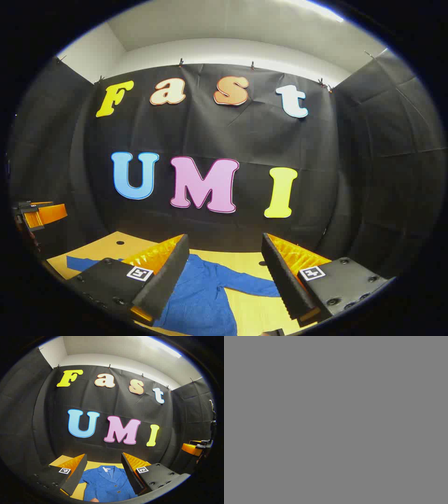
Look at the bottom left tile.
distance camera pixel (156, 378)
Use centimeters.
94.2 cm from the camera.

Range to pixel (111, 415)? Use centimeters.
78.7 cm.

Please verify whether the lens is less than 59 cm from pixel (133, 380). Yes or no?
No

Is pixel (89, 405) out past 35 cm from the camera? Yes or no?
Yes

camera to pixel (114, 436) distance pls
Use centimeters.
Somewhere near 77.9 cm.

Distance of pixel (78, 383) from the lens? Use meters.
The depth is 0.751 m.

